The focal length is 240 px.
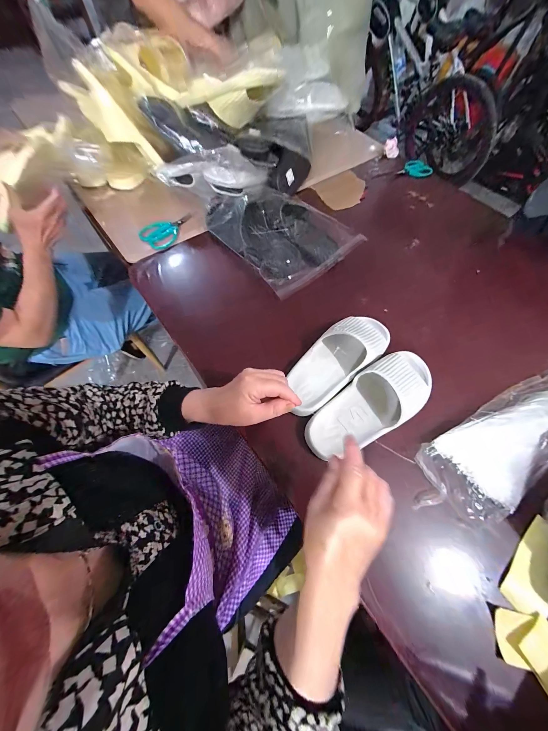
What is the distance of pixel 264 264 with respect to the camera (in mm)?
535

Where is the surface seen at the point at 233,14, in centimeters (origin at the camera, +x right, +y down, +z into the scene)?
(-15.0, -131.0, 89.3)

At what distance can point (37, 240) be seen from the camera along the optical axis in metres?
0.56

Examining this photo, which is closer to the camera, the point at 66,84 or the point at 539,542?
the point at 539,542

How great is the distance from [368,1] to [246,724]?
1.82 meters

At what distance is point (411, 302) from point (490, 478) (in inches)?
26.22

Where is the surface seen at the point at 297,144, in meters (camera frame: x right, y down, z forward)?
(0.062, -0.570, 0.617)

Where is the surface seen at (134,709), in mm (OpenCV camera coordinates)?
(-82, 202, 140)

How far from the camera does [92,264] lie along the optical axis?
889 mm

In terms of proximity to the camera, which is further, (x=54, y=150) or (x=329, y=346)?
(x=54, y=150)

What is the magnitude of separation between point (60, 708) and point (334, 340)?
0.44m

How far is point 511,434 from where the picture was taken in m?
0.40

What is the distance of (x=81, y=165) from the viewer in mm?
609

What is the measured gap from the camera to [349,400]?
1.374 ft

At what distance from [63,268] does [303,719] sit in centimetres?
115.0

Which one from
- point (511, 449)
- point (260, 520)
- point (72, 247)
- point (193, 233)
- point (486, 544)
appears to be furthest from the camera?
point (72, 247)

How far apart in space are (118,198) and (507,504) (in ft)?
3.50

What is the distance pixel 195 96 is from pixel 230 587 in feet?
3.34

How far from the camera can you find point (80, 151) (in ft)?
1.89

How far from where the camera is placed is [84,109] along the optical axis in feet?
1.82

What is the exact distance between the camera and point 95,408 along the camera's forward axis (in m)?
0.33

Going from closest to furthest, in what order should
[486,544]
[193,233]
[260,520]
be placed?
[486,544] < [260,520] < [193,233]

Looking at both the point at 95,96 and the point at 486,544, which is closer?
the point at 486,544
